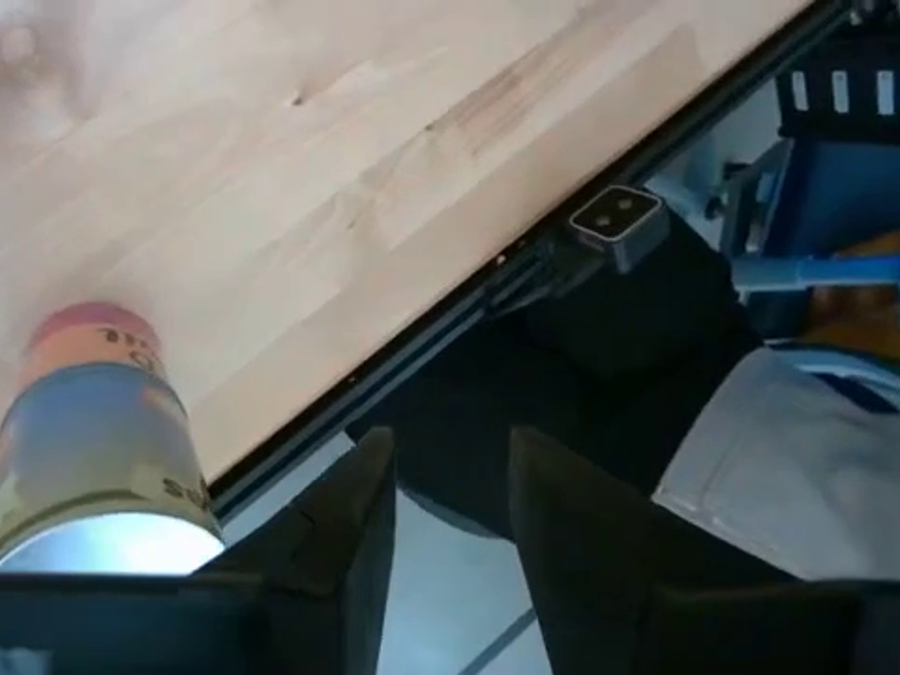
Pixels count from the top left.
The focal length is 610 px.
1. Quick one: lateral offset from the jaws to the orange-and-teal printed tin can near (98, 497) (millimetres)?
I'd say 89 mm left.
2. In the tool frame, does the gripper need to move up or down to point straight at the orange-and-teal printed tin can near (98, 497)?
You'd move down.
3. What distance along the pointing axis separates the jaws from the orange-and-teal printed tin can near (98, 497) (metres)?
Something like 0.040 m.
